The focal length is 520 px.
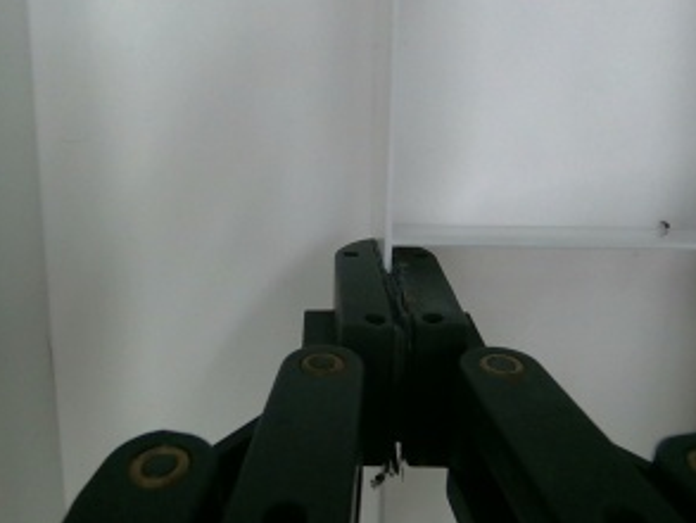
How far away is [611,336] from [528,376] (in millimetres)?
133

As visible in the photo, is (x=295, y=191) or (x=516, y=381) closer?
(x=516, y=381)

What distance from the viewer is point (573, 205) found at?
0.591ft

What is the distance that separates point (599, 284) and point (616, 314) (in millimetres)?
13

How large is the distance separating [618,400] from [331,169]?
0.132 meters

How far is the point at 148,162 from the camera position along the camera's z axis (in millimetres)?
182

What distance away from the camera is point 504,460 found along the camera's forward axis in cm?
6.1

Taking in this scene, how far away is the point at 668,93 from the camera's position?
175 millimetres

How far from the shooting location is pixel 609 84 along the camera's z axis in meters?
0.174

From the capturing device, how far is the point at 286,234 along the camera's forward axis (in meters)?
0.183

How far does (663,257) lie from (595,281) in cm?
2.6

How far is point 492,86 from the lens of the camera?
0.173m

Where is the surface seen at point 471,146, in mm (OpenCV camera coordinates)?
(42, -39, 175)

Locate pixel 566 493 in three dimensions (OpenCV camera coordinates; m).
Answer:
(0.022, 0.023, 0.052)

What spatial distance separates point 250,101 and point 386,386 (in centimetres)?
12.8

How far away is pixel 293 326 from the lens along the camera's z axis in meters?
0.185

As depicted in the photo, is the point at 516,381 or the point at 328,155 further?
the point at 328,155

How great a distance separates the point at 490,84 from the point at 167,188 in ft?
0.386

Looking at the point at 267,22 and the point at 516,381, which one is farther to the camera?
the point at 267,22

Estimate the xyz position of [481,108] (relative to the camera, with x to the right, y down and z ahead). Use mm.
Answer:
(44, -51, 173)

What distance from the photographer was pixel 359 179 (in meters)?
0.179
